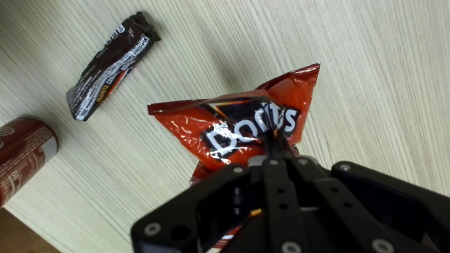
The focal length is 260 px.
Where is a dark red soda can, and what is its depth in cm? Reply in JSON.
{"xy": [26, 158], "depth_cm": 24.5}
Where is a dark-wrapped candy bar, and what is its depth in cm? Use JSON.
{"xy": [110, 68], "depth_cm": 24.6}
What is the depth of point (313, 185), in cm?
10.2
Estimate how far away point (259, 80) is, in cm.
28.6
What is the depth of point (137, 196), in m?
0.341
